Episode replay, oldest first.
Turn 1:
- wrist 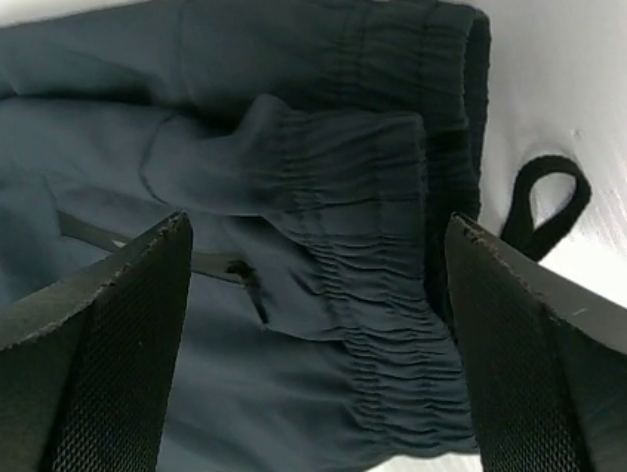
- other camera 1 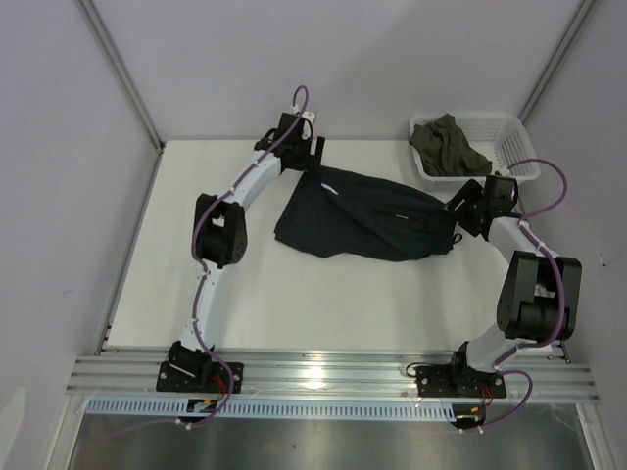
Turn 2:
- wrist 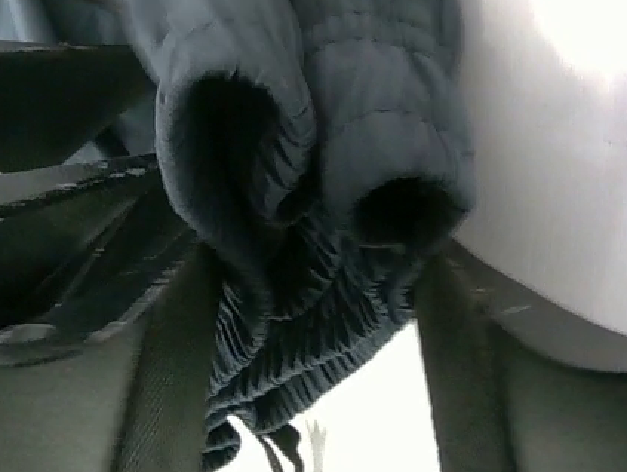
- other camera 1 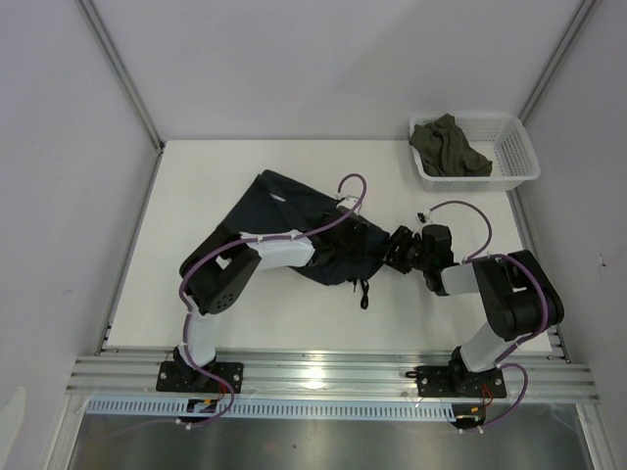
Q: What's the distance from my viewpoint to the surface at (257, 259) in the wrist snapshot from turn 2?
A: 14.3 centimeters.
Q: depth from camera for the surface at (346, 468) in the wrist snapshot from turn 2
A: 21.7 centimeters.
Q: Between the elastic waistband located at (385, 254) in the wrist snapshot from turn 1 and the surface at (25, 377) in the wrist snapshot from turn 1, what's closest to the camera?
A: The surface at (25, 377) in the wrist snapshot from turn 1.
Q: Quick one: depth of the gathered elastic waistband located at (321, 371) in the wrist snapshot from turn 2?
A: 16.1 centimeters.
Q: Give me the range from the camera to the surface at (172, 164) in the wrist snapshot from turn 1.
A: 20.2 centimeters.
